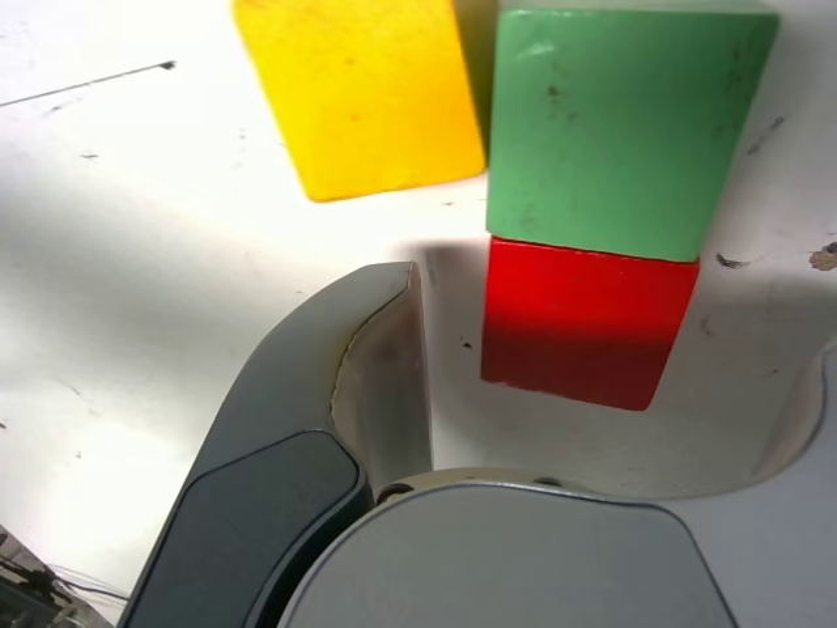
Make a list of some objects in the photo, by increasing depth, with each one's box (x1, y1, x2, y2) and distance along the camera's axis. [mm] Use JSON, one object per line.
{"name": "green block", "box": [488, 0, 779, 262], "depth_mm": 84}
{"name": "yellow block", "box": [234, 0, 485, 200], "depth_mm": 93}
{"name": "red block", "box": [481, 238, 698, 411], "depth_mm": 107}

